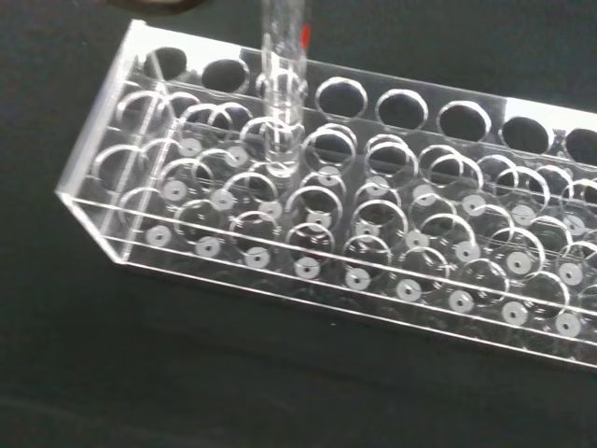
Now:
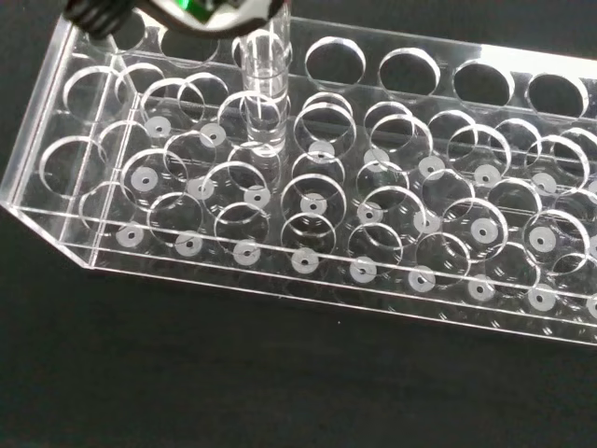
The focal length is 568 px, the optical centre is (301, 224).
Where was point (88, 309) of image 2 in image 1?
[117, 298]
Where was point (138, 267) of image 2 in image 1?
[163, 263]
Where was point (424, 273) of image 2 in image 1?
[412, 285]
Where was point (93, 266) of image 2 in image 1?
[125, 261]
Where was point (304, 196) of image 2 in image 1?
[311, 211]
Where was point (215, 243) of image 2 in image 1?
[230, 247]
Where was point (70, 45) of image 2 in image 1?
[125, 74]
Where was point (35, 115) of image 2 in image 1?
[92, 126]
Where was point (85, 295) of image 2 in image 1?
[115, 286]
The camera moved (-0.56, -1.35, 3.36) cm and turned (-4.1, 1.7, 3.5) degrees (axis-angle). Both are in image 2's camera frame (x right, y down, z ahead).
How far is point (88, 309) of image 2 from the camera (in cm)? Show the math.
In image 1: (117, 298)
Lens distortion: small
Without the rotation = (117, 298) rotated by (4.1, -1.7, -3.5) degrees = (103, 269)
Disparity in y = 269 - 309 = -40 px
Pixels from centre = 269 - 224 = 45 px
Depth = (focal length * move down - pixels from centre * move ahead) / disparity = (568 * (-1.35) - 45 * 3.36) / (-40) = (-766.8 - 151.2) / (-40) = -918 / (-40) = 22.9 cm
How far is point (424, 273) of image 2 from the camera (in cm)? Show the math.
In image 1: (412, 285)
Lens distortion: small
Without the rotation = (412, 285) rotated by (4.1, -1.7, -3.5) degrees = (396, 238)
Disparity in y = 238 - 273 = -35 px
Pixels from centre = 238 - 224 = 14 px
Depth = (focal length * move down - pixels from centre * move ahead) / disparity = (568 * (-1.35) - 14 * 3.36) / (-35) = (-766.8 - 47.04) / (-35) = -813.84 / (-35) = 23.3 cm
